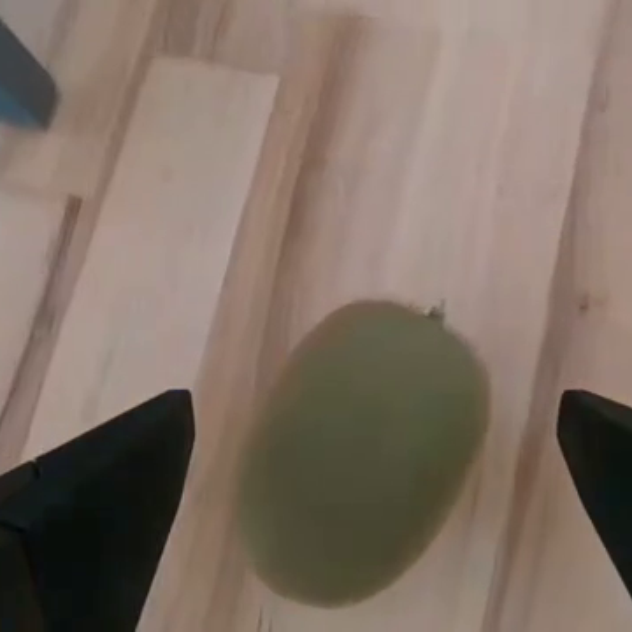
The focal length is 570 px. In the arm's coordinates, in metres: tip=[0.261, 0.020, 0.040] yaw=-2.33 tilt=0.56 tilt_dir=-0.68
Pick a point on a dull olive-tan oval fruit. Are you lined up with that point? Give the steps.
Dull olive-tan oval fruit: at (381, 502)
Going straight down, the gripper lands at: (379, 424)
Gap right in the image: about 0.001 m
Gap up in the image: about -0.017 m
Image right, in the arm's axes = (cos(yaw), sin(yaw)) = (cos(-2.33), sin(-2.33)) = (-0.688, -0.725)
Image up, in the arm's axes = (-sin(yaw), cos(yaw)) = (0.725, -0.688)
Move = gap right * image right + gap up * image up = 0.001 * (-0.688, -0.725) + (-0.017) * (0.725, -0.688) = (-0.013, 0.011) m
Target = tip + move = (0.261, 0.020) + (-0.013, 0.011) = (0.248, 0.031) m
Length of the move = sqrt((-0.013)^2 + 0.011^2) = 0.017 m
Lined up (within 0.02 m)? 0.017 < 0.02, so yes
